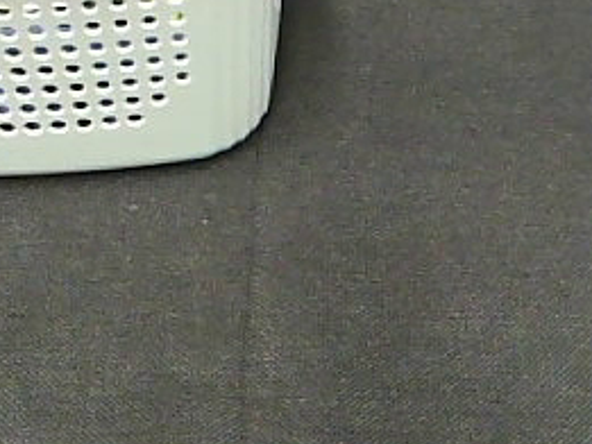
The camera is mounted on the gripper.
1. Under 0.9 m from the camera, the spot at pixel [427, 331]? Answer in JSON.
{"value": true}
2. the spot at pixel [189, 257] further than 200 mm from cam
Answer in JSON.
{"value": true}
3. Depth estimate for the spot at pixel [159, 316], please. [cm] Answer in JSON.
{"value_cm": 41.8}
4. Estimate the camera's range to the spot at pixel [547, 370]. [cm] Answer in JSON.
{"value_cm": 39.9}
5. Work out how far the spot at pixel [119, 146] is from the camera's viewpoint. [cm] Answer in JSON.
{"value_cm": 44.8}
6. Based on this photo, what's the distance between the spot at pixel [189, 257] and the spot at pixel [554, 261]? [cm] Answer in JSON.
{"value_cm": 14.0}
